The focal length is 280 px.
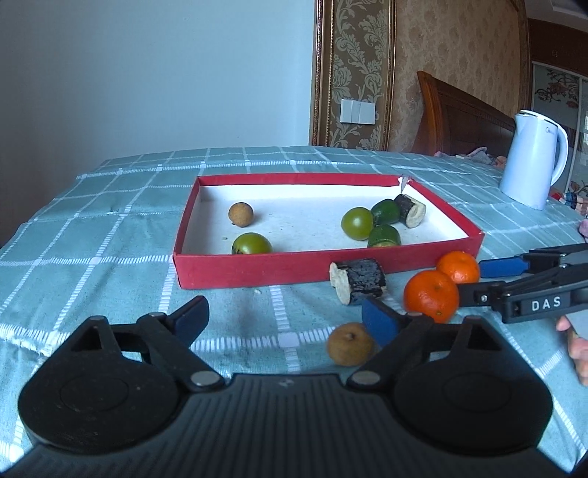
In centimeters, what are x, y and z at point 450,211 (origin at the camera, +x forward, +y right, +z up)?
(31.0, 21.4, 2.7)

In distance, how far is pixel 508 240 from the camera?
30.8 cm

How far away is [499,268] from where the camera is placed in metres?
0.212

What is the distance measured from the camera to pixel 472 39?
3.743 ft

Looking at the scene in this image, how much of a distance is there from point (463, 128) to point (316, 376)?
166.2cm

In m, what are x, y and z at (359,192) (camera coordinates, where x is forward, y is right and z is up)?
(0.395, 0.109, 0.059)

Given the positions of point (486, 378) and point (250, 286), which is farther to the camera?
point (250, 286)

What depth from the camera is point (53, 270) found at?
20.6cm

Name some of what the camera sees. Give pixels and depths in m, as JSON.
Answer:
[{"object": "small brown round fruit", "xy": [350, 344], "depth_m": 0.144}, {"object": "red-walled white-floored tray", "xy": [279, 274], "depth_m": 0.211}, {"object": "tablecloth", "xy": [92, 235], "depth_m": 0.269}]

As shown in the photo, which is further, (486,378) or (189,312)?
(189,312)

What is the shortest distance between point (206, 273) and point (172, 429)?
0.163m

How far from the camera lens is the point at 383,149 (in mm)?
1082

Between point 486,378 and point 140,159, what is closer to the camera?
point 486,378

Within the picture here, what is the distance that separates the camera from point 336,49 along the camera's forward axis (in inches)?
31.32

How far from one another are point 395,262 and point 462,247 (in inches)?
3.49

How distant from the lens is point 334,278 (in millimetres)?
210

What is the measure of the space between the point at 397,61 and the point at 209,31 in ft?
2.677

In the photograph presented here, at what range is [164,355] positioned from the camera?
0.068 metres
